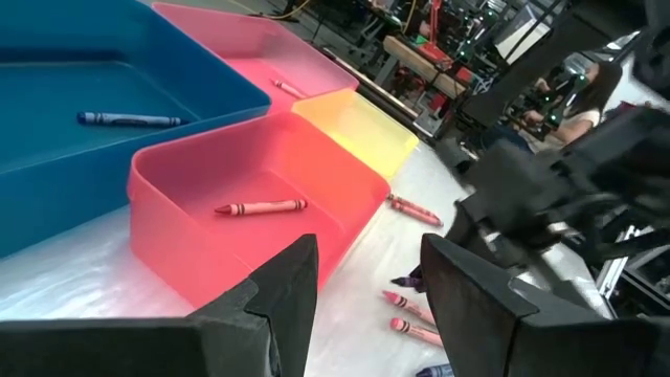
Question: lateral offset of the red crayon from the gripper fingers (centimetres)?
Answer: Left: 7.9 centimetres

Question: Depth to the red crayon, please. In centimetres, please.
Answer: About 30.1 centimetres

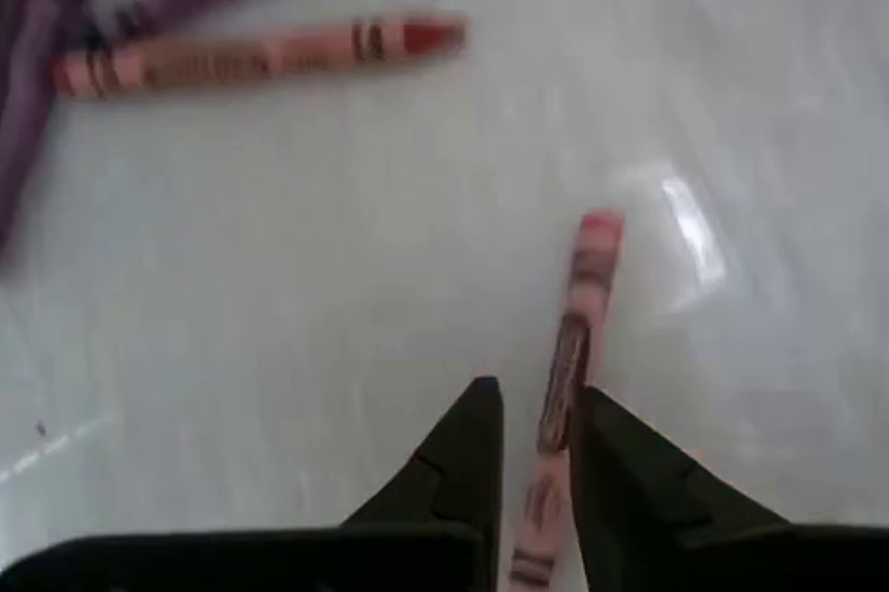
Question: lateral offset of the red crayon at [255, 54] from the gripper fingers (centimetres)?
Answer: Left: 6.7 centimetres

Question: Depth to the red crayon at [255, 54], please. In centimetres, please.
Answer: About 15.8 centimetres

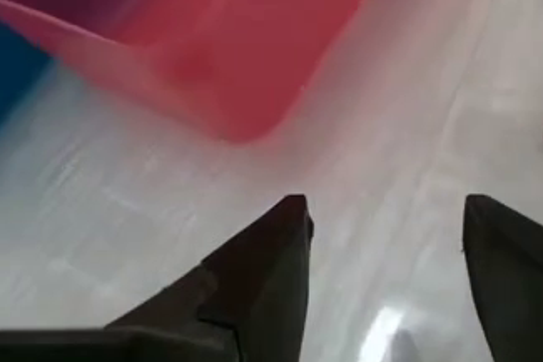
Question: lateral offset of the pink tray at [298, 5] from the gripper fingers (centimetres)?
Answer: Left: 2.5 centimetres

Question: Depth to the pink tray at [298, 5], please. In centimetres, please.
Answer: About 20.3 centimetres

